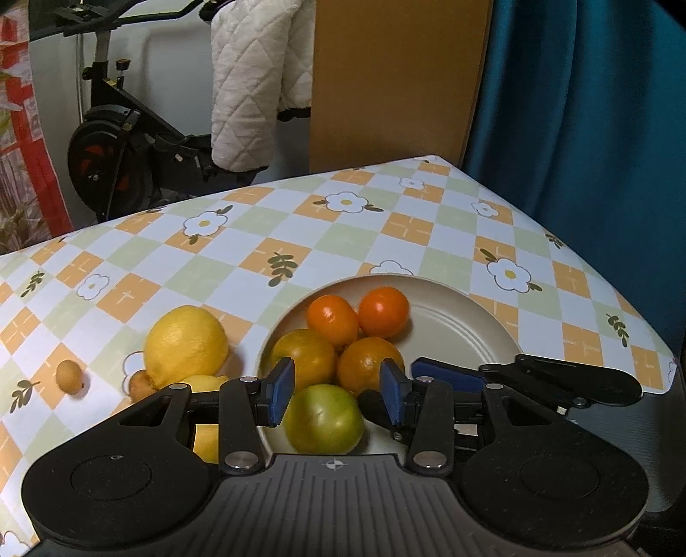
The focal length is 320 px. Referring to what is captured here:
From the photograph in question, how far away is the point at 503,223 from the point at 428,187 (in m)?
0.126

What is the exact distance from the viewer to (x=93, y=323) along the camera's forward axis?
0.243m

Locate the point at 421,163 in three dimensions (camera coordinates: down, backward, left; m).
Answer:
(-0.226, -0.527, -0.152)

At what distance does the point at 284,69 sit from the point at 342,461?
0.789 metres

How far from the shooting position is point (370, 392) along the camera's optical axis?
0.560 ft

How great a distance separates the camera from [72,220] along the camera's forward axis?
3.416 ft

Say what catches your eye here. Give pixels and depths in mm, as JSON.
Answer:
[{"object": "lemon", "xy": [185, 344], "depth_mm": 184}, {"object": "beige plate", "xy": [462, 326], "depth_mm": 249}, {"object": "greenish fruit", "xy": [324, 418], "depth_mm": 160}]

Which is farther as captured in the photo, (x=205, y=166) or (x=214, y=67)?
(x=205, y=166)

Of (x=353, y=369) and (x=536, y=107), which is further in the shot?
(x=536, y=107)

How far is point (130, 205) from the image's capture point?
103.9 centimetres

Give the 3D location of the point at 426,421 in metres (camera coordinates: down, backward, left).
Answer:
(0.034, -0.077, -0.024)

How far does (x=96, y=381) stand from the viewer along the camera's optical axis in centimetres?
20.3

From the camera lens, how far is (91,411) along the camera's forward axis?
18.3 cm

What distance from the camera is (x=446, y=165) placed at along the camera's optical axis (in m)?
0.536

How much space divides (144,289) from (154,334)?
12.2 cm

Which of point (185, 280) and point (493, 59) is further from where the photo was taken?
point (493, 59)

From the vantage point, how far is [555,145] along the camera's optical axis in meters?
0.412

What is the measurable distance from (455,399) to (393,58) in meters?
0.575
